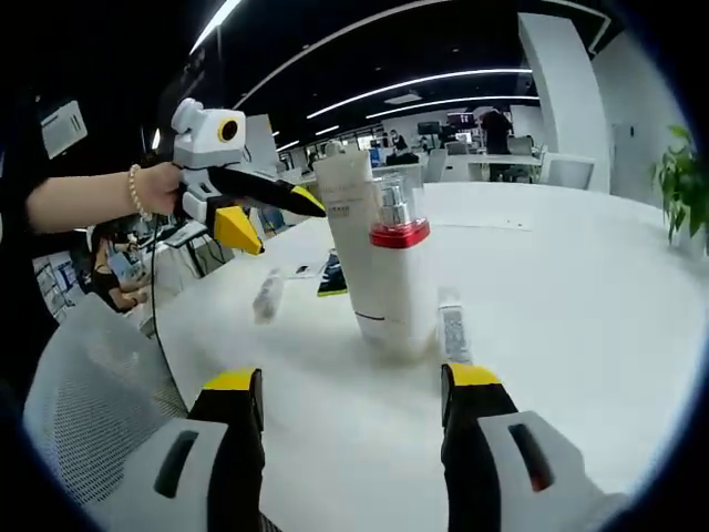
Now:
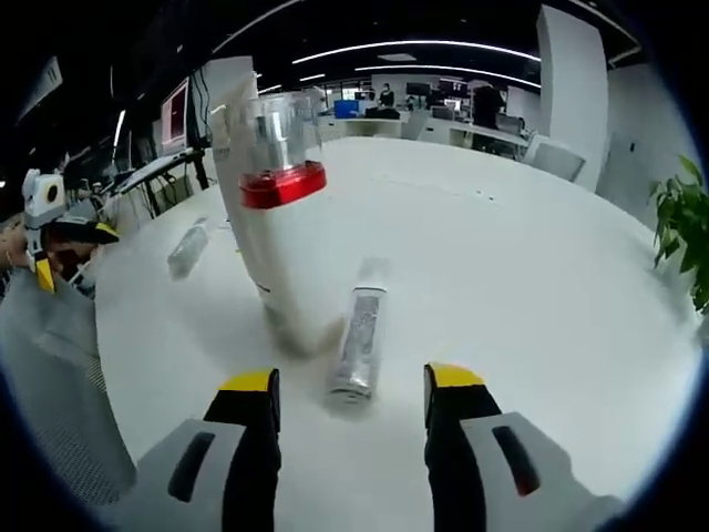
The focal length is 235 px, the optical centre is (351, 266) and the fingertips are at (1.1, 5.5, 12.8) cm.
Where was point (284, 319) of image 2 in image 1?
[385, 343]
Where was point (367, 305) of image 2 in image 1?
[453, 318]
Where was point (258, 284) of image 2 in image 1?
[365, 315]
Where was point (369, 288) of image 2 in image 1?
[451, 306]
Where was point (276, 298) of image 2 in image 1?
[386, 325]
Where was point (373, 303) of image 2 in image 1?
[457, 316]
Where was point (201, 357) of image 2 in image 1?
[308, 382]
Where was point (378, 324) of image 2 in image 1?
[466, 329]
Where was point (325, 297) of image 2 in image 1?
[428, 314]
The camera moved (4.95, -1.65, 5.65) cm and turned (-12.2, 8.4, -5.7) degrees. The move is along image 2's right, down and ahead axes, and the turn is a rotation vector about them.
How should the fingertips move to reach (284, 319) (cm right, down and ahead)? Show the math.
Match in image 1: (385, 343)
Lens distortion: too large to triangulate
Depth by eye ≈ 14.8 cm
Right of the camera ≈ -4.4 cm
Down from the camera ≈ 3.5 cm
Offset = (right, down, depth) - fingertips = (-4.4, 3.5, 14.8) - (1.1, 5.5, 12.8) = (-5.5, -2.0, 2.0) cm
Would the fingertips close on that exact spot? no
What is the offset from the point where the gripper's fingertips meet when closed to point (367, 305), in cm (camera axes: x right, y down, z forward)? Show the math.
Match in image 1: (453, 318)
Lens distortion: too large to triangulate
Depth by eye ≈ 16.7 cm
Right of the camera = (x - centre x) * depth / focal length = (367 - 351) * 16.7 / 235 = 1.1 cm
Down from the camera = (y - centre y) * depth / focal length = (305 - 266) * 16.7 / 235 = 2.8 cm
Offset = (right, down, depth) - fingertips = (1.1, 2.8, 16.7) - (1.1, 5.5, 12.8) = (0.0, -2.7, 3.9) cm
Would the fingertips close on that exact spot? no
